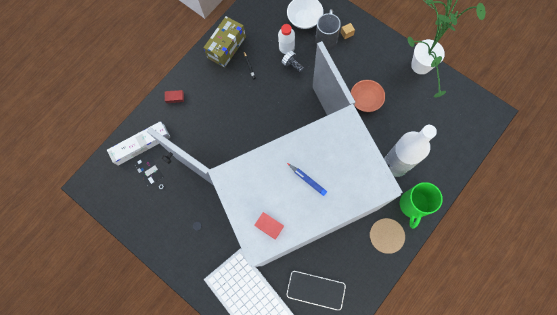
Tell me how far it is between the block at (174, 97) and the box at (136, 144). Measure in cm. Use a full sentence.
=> As the crow flies, the block at (174, 97) to the box at (136, 144) is 18.6 centimetres.
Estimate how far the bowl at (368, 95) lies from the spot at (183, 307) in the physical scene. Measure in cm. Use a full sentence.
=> Going straight from the spot at (183, 307) to the bowl at (368, 95) covers 122.0 centimetres.
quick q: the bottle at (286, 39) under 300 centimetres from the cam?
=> Yes
